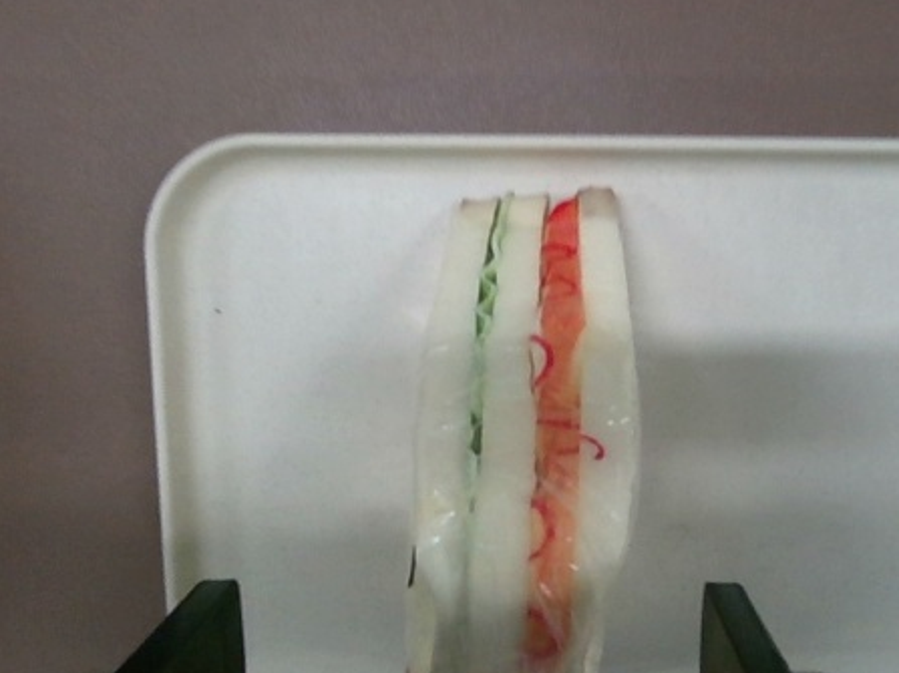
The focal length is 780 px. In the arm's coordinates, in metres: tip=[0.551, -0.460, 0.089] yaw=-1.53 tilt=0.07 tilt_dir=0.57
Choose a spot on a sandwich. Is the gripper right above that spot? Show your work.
Sandwich: at (521, 477)
Where the gripper would land: (478, 593)
Error right in the picture ≈ 0.009 m
Error up in the picture ≈ 0.023 m
Picture right, in the arm's axes = (cos(yaw), sin(yaw)) = (cos(-1.53), sin(-1.53)) = (0.041, -0.999)
Picture up, in the arm's axes = (-sin(yaw), cos(yaw)) = (0.999, 0.041)
Move = error right × picture right + error up × picture up = 0.009 × (0.041, -0.999) + 0.023 × (0.999, 0.041) = (0.023, -0.008) m
Goal = tip + move = (0.551, -0.460) + (0.023, -0.008) = (0.574, -0.468) m
Distance to move = √(0.023² + (-0.008)²) = 0.024 m
Lined up (within 0.02 m)? 0.024 ≥ 0.02, so no
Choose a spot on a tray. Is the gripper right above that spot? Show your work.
Tray: at (893, 356)
Where the gripper would land: (478, 593)
Error right in the picture ≈ 0.121 m
Error up in the picture ≈ 0.038 m
Picture right, in the arm's axes = (cos(yaw), sin(yaw)) = (cos(-1.53), sin(-1.53)) = (0.041, -0.999)
Picture up, in the arm's axes = (-sin(yaw), cos(yaw)) = (0.999, 0.041)
Move = error right × picture right + error up × picture up = 0.121 × (0.041, -0.999) + 0.038 × (0.999, 0.041) = (0.043, -0.119) m
Goal = tip + move = (0.551, -0.460) + (0.043, -0.119) = (0.594, -0.579) m
Distance to move = √(0.043² + (-0.119)²) = 0.127 m
Lined up (within 0.02 m)? 0.127 ≥ 0.02, so no
